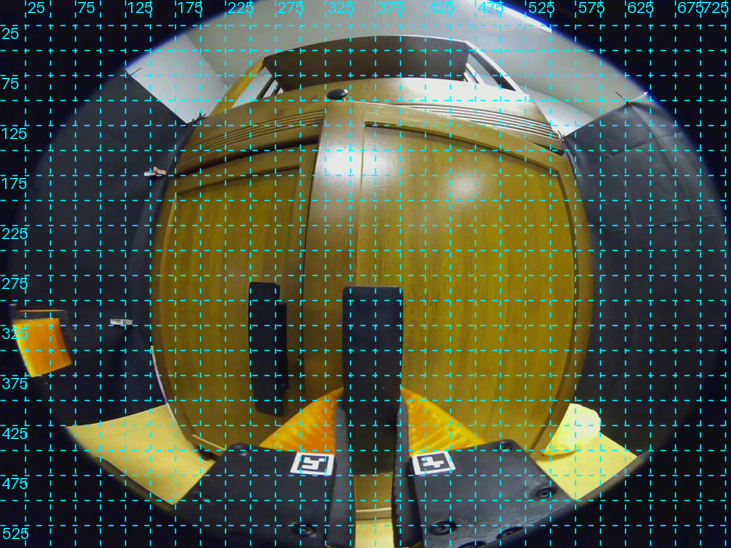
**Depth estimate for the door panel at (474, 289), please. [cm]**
21.2

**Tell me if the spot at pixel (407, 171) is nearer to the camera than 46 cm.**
yes

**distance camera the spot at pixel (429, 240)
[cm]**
21.3

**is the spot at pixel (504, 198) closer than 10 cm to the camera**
no

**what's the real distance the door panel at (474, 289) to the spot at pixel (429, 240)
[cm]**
6.7

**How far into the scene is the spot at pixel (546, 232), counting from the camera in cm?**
21.7

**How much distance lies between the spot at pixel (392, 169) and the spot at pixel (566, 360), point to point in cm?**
31.8

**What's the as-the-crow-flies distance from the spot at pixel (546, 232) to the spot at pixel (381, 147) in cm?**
20.7

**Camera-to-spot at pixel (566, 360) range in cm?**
20.5

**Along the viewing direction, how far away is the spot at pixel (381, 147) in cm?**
21.9

